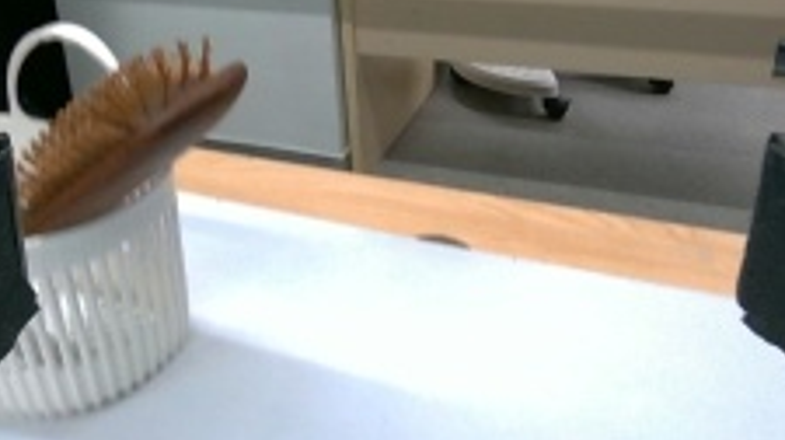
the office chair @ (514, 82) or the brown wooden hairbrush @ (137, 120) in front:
the brown wooden hairbrush
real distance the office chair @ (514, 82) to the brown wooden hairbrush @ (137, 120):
71 inches
